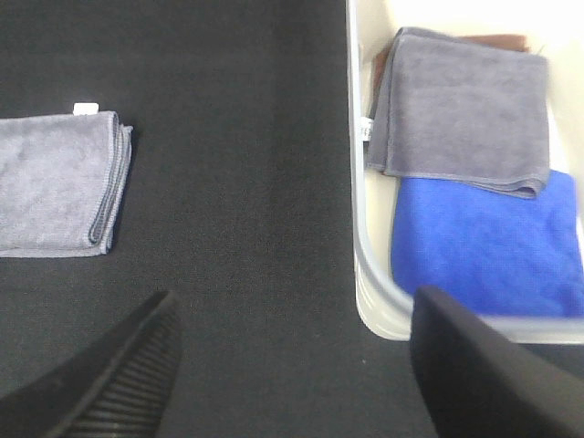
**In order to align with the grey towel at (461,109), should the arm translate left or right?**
right

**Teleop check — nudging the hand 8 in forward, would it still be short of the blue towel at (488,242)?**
yes

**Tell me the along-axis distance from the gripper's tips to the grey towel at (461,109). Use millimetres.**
379 mm

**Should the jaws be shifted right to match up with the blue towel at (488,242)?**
yes

